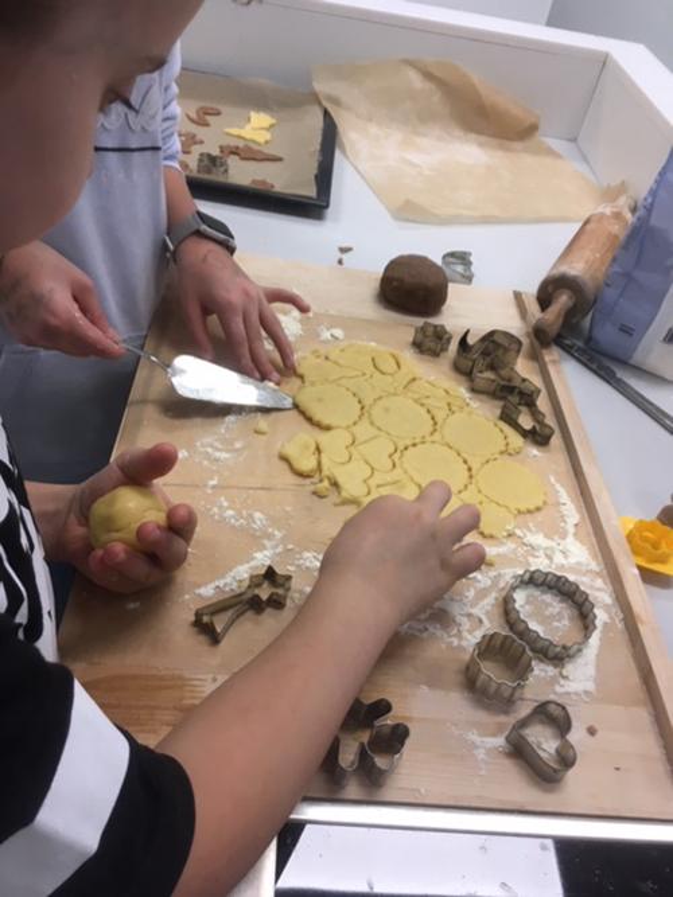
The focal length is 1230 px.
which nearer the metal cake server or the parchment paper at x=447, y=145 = the metal cake server
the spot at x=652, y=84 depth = 1.8 m
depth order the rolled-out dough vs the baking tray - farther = the baking tray
